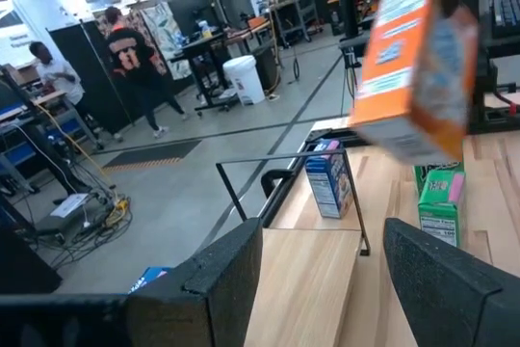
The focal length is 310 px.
In camera terms, the target is the green box at pixel (441, 200): what left/right, up/down and forward/back move should the white bin at pixel (240, 66) make to get there?
A: left 89.3 cm, up 148.3 cm, back 380.8 cm
B: right 89.3 cm, down 148.3 cm, back 380.8 cm
C: left 89.3 cm, down 148.3 cm, back 380.8 cm
D: right 89.3 cm, up 148.3 cm, back 380.8 cm
B

Check this for me: is the white bin at pixel (240, 66) narrower than 22 cm?
A: No
B: Yes
A

Which way in the image, up or down, should the robot move the blue cereal box at pixel (325, 168) to put it at the white bin at pixel (240, 66)?
A: down
B: up
B

What is the depth of the green box at pixel (441, 200) relative to the blue cereal box at pixel (325, 168), as seen from the camera: closer or farther?
A: closer
B: farther
A

which direction does the white bin at pixel (240, 66) need to be dragged to reach the blue cereal box at pixel (325, 168), right or left?
A: left
B: right
B

